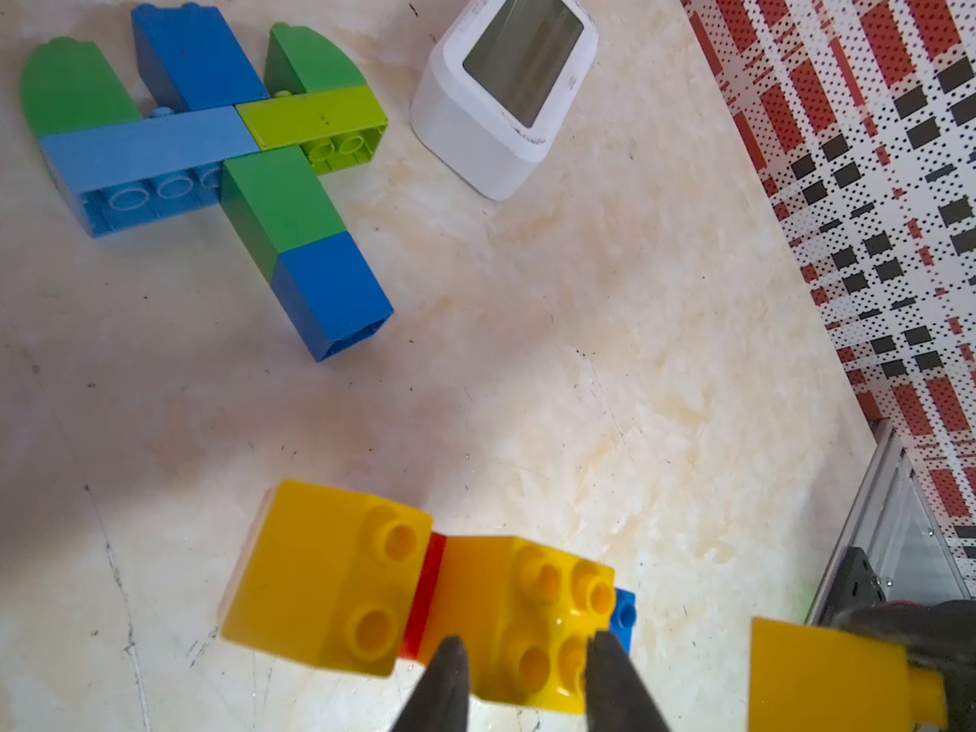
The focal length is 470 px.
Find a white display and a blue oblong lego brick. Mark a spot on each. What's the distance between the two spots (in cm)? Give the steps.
White display: at (511, 58), depth ≈ 26.3 cm
Blue oblong lego brick: at (197, 73), depth ≈ 18.3 cm
Gap across the image ≈ 13.5 cm
Depth gap = 26.3 - 18.3 = 8.0 cm
Distance = sqrt(gap across the image^2 + depth gap^2) = sqrt(13.5^2 + 8.0^2) = 15.7 cm
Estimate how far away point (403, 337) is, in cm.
24.4
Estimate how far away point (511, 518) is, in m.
0.258
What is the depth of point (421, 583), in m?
0.117
